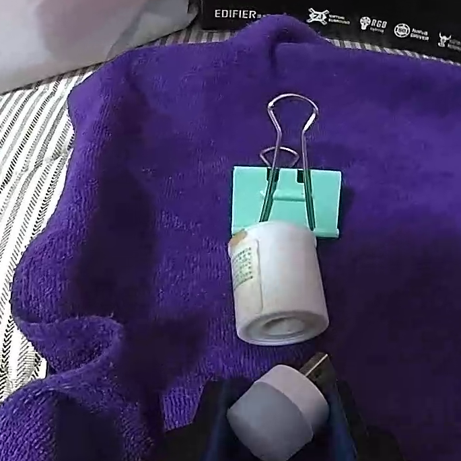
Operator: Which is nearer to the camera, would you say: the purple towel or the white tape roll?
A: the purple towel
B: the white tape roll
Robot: B: the white tape roll
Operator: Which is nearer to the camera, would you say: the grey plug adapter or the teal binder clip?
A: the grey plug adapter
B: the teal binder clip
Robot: A: the grey plug adapter
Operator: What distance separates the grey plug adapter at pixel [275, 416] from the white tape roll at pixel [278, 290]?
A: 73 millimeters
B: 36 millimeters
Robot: B: 36 millimeters
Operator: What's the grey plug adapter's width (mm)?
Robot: 21 millimeters
